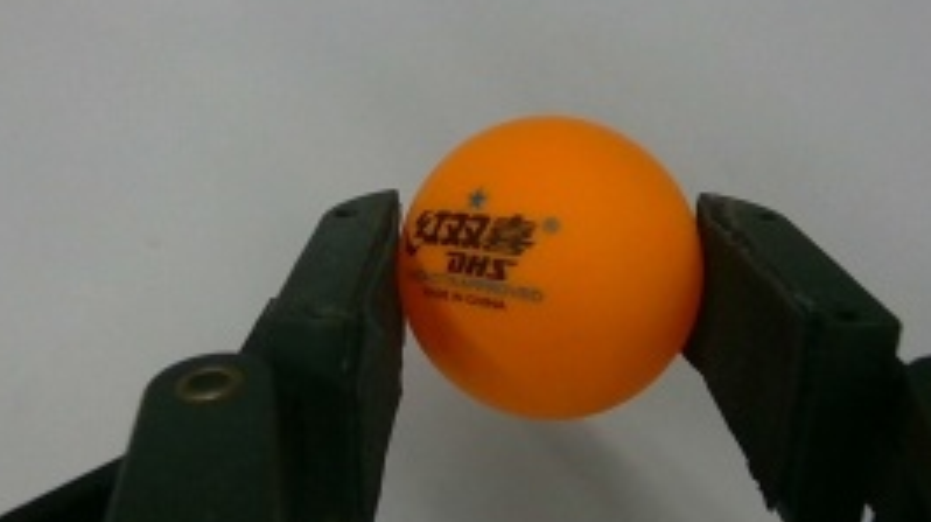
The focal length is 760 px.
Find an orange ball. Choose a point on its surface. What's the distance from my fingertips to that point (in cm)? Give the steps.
Where the fingertips would meet: at (545, 253), depth: about 11.2 cm
Orange ball: at (551, 257), depth: about 7.9 cm
Forward = object depth - fingertip depth = 7.9 - 11.2 = -3.3 cm
Right of the fingertips: about -0.2 cm
Down from the fingertips: about -0.1 cm
Distance = sqrt(forward^2 + right^2 + down^2) = sqrt((-3.3)^2 + (-0.2)^2 + (-0.1)^2) = 3.3 cm
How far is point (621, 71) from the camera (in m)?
0.18
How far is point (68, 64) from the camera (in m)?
0.18
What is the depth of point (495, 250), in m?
0.08
